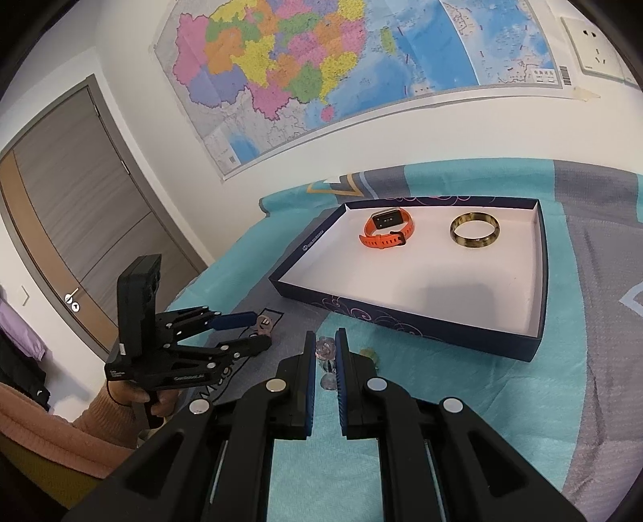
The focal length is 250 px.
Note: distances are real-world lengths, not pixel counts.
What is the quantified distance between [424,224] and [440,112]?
7.27 inches

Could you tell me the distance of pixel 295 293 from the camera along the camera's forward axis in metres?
0.29

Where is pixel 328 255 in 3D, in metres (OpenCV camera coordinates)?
(0.007, -0.030, 0.346)

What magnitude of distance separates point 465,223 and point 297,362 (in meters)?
0.27

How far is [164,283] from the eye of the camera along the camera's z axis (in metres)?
1.25

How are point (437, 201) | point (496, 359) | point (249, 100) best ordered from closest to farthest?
point (496, 359) → point (437, 201) → point (249, 100)

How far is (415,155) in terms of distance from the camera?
356mm

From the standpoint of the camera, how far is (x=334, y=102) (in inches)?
14.25

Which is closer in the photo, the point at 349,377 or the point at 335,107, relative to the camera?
the point at 349,377

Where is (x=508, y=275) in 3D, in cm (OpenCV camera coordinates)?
(17.3, -0.2, 18.2)

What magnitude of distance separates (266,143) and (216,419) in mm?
603

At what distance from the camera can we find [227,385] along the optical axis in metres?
0.24

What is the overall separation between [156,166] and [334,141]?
116.1cm

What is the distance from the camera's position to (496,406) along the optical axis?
0.12 meters

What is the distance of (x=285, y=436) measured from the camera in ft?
0.21

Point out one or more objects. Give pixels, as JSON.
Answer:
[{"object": "tray", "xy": [539, 281]}]

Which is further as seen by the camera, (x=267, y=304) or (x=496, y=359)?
(x=267, y=304)

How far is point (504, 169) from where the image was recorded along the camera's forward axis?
259mm
